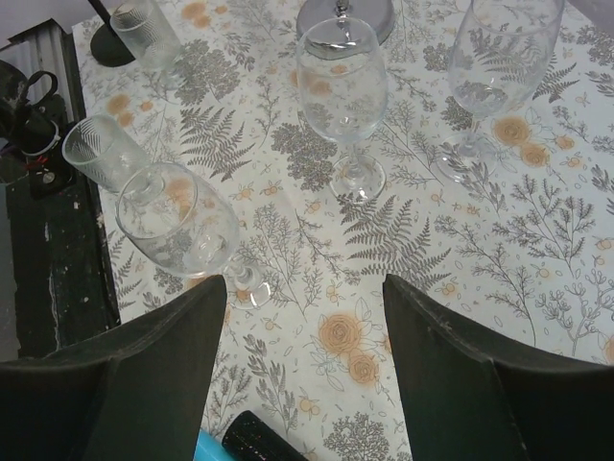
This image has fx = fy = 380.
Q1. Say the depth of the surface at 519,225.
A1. approximately 0.402 metres

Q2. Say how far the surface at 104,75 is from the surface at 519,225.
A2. approximately 0.673 metres

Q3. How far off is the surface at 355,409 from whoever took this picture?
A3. approximately 0.363 metres

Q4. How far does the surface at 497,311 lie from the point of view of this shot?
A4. approximately 0.373 metres

